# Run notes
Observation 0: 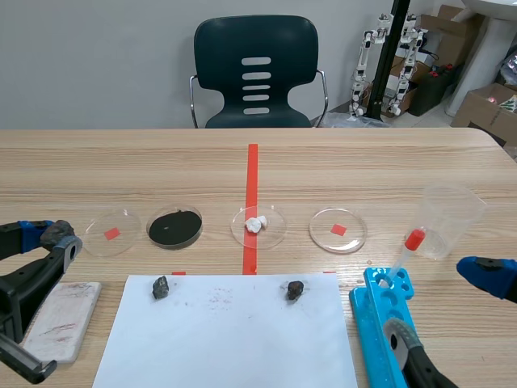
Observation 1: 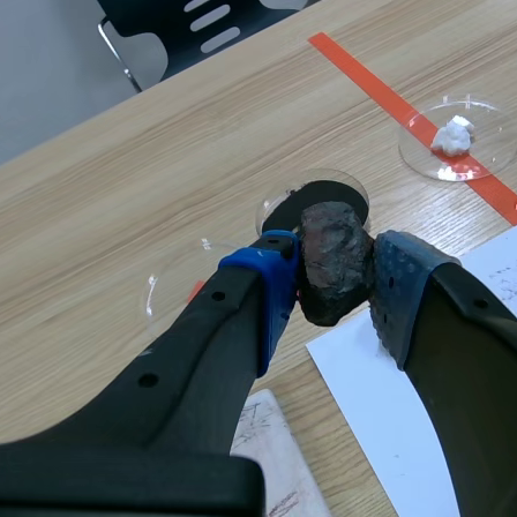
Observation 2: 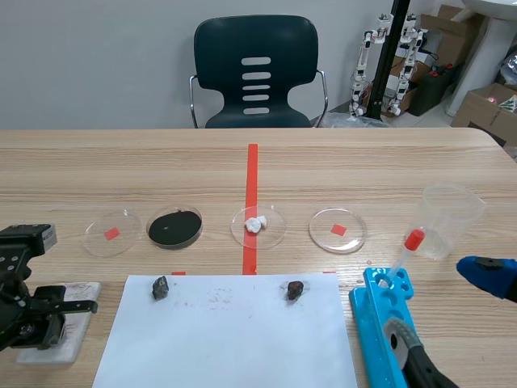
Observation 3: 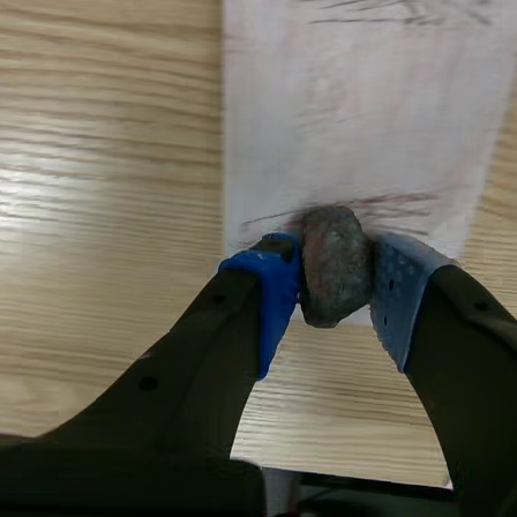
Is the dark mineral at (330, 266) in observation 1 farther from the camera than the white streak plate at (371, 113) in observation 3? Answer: Yep
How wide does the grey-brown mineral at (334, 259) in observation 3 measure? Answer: ~2 cm
